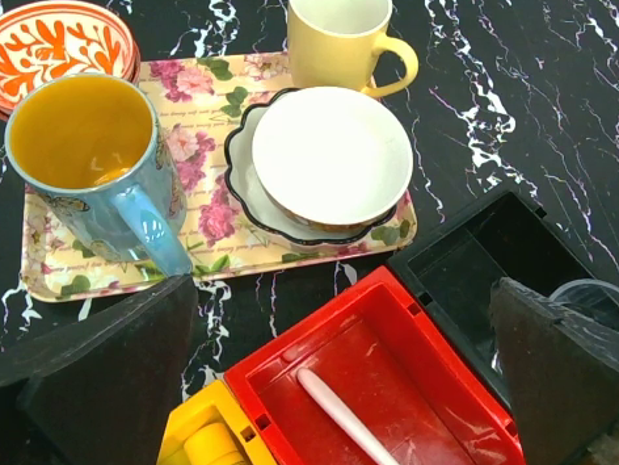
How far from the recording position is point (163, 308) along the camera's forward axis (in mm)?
128

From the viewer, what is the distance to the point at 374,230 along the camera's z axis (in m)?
0.421

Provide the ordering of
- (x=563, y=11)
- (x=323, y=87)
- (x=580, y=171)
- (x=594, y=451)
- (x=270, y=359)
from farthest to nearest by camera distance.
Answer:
(x=563, y=11) → (x=580, y=171) → (x=323, y=87) → (x=270, y=359) → (x=594, y=451)

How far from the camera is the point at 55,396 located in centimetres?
8.2

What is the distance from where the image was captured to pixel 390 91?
1.380 feet

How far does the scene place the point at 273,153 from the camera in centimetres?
35.9

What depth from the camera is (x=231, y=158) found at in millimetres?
388

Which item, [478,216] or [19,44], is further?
[19,44]

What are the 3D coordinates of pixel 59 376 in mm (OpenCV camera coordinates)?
(-39, 23, 83)

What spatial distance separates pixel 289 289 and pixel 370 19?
22.7 cm

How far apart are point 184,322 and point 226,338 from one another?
0.243 metres

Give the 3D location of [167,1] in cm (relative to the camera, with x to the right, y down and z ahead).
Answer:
(-14.3, -23.3, 52.1)

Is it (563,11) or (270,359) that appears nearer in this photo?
(270,359)

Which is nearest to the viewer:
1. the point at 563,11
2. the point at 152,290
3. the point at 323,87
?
the point at 152,290

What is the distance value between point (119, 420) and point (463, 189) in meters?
0.393

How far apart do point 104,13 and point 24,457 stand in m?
0.414

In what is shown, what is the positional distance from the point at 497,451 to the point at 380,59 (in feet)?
1.213

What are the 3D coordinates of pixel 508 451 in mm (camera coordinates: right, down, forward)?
(120, 132, 301)

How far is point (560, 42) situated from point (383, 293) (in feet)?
1.303

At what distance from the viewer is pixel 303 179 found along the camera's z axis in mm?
353

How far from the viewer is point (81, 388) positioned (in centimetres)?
9.0

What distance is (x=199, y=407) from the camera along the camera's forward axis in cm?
28.7

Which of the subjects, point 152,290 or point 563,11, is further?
point 563,11
